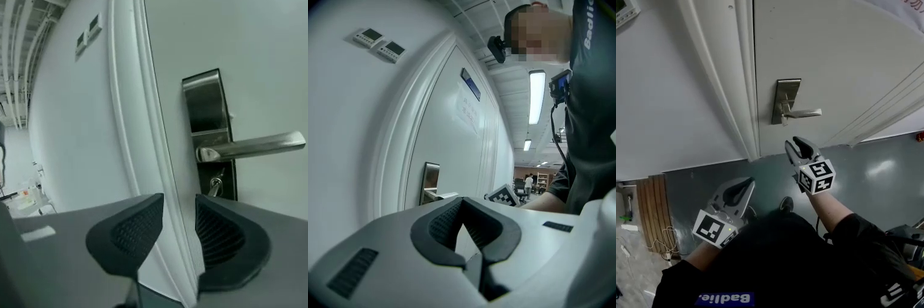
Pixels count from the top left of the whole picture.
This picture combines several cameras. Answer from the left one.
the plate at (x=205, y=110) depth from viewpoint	0.186 meters
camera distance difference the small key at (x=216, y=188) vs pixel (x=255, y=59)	0.092 meters
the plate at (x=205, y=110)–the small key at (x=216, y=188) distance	0.140 meters
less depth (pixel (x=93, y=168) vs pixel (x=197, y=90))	pixel (x=197, y=90)
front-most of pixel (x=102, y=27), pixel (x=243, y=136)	pixel (x=243, y=136)
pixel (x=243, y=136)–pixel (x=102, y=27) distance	0.538 meters
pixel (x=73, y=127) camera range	0.543 meters
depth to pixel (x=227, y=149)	0.136 meters
